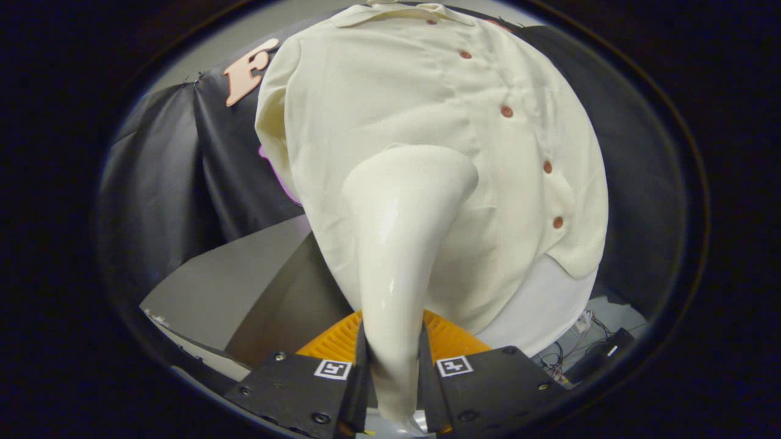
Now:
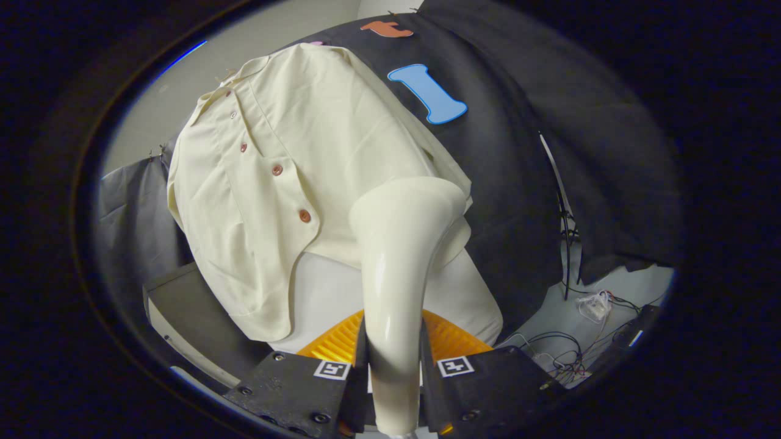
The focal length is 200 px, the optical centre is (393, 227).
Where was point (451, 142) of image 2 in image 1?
hidden
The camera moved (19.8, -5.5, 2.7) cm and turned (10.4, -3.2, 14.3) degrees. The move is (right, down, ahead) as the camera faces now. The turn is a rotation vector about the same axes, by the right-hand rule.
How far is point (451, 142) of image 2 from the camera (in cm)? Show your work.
Same point in image 1: hidden, so can't triangulate
Depth by eye: about 53.0 cm
